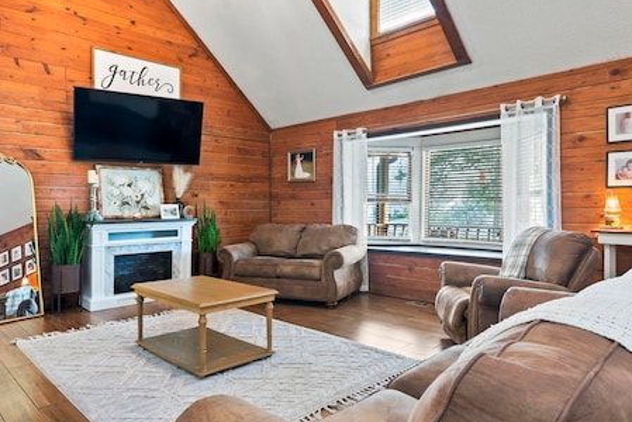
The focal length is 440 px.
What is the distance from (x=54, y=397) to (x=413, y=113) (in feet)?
13.6

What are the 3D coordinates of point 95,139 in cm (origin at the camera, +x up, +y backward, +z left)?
(77, -487, 238)

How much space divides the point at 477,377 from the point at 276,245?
5.01 m

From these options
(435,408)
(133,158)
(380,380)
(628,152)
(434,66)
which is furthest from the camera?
(133,158)

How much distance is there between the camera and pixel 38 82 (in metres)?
4.67

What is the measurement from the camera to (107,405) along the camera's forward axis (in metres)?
2.37

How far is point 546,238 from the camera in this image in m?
3.12

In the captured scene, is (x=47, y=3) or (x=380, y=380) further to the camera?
(x=47, y=3)

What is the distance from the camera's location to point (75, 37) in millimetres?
4882

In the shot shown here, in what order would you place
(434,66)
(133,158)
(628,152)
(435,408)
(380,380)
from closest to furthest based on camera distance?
(435,408), (380,380), (628,152), (434,66), (133,158)

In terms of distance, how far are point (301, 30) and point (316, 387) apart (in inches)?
152

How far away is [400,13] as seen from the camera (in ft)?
14.9

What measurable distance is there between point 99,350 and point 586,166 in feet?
13.6

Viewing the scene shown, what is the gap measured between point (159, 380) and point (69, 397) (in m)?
0.47

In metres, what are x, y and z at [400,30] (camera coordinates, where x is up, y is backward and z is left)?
(1.88, -4.52, -0.89)

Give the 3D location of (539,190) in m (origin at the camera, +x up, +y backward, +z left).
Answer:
(0.18, -3.84, -2.02)

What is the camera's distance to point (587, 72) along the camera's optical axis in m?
3.62

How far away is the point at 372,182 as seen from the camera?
595 centimetres

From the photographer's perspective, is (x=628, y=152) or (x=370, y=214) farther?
(x=370, y=214)

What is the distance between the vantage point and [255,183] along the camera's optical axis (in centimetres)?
653

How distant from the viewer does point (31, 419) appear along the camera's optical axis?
226 cm

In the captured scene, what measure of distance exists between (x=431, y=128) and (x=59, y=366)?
13.2ft
